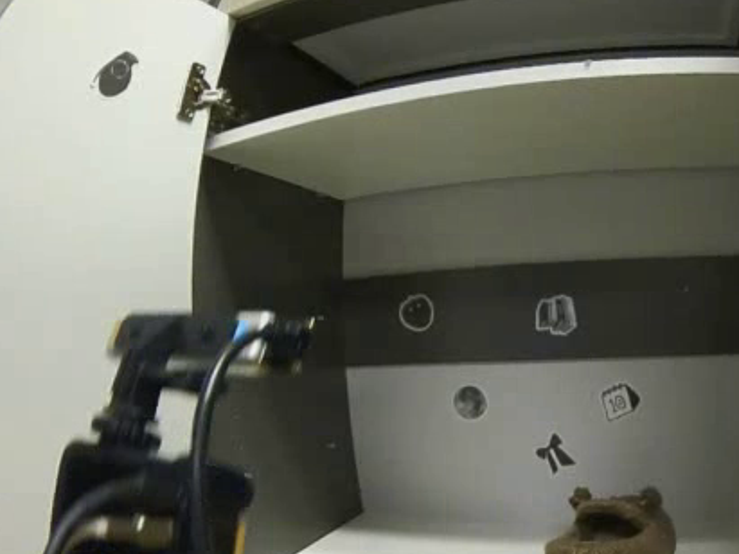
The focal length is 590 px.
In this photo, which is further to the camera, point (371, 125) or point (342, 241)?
point (342, 241)

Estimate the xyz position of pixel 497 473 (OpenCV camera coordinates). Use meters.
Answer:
(0.143, 0.264, 0.634)

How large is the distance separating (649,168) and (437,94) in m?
0.291

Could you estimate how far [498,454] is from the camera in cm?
63.5

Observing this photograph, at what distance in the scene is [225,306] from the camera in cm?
53.8

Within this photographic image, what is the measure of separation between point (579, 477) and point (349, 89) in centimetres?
62.6

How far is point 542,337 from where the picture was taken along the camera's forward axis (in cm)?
62.5

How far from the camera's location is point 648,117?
16.67 inches

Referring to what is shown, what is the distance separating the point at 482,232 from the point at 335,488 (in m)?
0.390

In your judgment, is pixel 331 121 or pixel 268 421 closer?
pixel 331 121

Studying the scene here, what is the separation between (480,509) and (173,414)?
407 mm

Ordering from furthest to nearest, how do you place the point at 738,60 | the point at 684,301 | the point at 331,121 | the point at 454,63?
the point at 454,63
the point at 684,301
the point at 331,121
the point at 738,60

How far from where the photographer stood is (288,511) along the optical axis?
22.52 inches

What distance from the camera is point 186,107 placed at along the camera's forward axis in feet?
1.529

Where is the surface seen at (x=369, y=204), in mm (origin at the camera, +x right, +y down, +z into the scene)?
(-4, -106, 752)

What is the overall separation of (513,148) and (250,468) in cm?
42.9

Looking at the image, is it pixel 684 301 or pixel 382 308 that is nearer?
pixel 684 301

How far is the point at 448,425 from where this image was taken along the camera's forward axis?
0.669 m

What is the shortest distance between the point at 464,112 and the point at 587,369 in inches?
13.79

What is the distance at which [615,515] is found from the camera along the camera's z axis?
1.339 feet

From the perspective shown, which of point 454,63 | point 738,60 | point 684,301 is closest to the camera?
point 738,60

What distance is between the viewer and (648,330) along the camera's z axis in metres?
0.567

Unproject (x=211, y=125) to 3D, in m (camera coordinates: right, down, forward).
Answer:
(-0.160, -0.159, 0.512)
